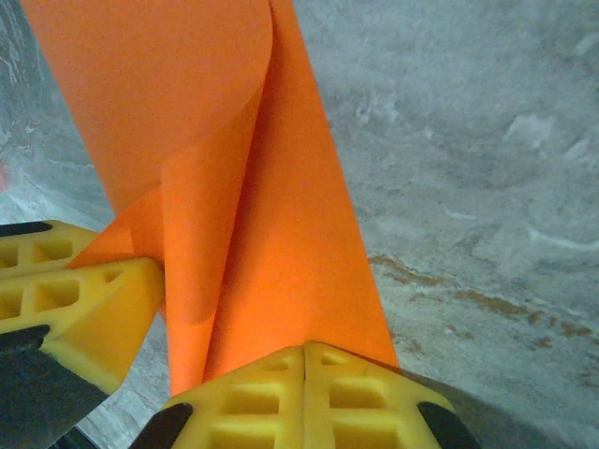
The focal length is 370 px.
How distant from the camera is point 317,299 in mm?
84

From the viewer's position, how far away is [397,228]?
6.6cm

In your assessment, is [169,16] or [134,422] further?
[134,422]

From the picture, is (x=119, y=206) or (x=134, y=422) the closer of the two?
(x=119, y=206)

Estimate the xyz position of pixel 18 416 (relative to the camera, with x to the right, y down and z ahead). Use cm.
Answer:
(-7.6, 5.2, 9.8)

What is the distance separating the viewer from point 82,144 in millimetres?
132

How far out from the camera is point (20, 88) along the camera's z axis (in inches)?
5.90

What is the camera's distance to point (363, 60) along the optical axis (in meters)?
0.06

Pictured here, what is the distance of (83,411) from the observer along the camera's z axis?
110 mm

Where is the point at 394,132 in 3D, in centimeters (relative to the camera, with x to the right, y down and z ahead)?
(1.5, -1.5, 6.0)

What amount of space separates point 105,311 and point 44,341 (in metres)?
0.02

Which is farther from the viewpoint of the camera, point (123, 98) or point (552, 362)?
point (123, 98)

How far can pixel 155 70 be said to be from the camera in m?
0.09

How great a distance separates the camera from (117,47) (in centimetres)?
9.8

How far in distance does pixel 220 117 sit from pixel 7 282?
0.08 metres

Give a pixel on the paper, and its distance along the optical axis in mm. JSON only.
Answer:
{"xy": [281, 187], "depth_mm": 77}

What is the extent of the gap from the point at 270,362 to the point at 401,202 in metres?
0.05
